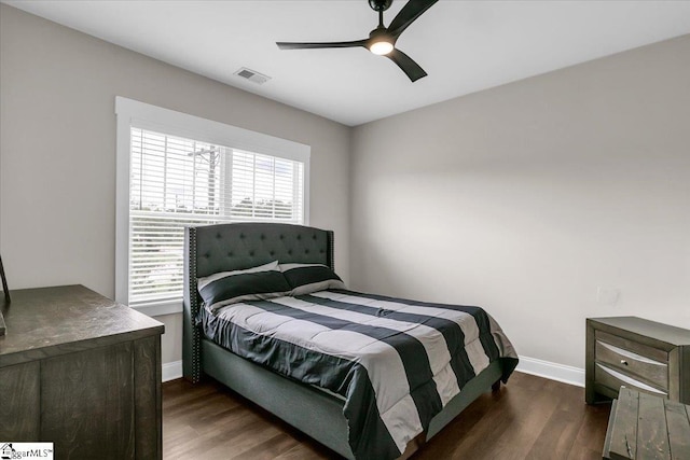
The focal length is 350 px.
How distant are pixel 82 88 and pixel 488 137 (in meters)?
3.46

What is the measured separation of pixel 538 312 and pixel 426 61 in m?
2.42

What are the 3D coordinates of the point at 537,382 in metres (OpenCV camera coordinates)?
(1.63, 1.30, 2.97)

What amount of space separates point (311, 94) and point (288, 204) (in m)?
1.21

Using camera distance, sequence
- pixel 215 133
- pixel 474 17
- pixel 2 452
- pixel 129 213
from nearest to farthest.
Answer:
pixel 2 452 < pixel 474 17 < pixel 129 213 < pixel 215 133

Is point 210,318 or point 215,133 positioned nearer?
point 210,318

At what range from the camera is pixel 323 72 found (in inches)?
124

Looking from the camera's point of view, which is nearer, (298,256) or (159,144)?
(159,144)

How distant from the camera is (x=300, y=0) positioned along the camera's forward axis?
7.04ft

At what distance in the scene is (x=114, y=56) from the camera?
268 cm

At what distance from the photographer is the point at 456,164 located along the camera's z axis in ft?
12.2

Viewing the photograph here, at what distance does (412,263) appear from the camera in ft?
13.3

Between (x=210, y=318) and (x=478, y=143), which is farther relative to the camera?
(x=478, y=143)

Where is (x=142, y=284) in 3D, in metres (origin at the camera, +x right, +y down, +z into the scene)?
(-1.63, 0.44, 2.82)

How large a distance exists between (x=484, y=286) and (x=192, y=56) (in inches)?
132

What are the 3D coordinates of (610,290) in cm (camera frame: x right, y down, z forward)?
(213, 48, 281)

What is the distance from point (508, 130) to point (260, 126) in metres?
2.48

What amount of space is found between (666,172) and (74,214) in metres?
4.32

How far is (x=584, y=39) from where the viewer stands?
258 cm

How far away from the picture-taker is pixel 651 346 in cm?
219

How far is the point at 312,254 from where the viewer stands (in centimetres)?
395

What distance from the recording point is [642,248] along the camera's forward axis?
8.82ft

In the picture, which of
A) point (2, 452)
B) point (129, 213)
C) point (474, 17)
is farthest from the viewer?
point (129, 213)
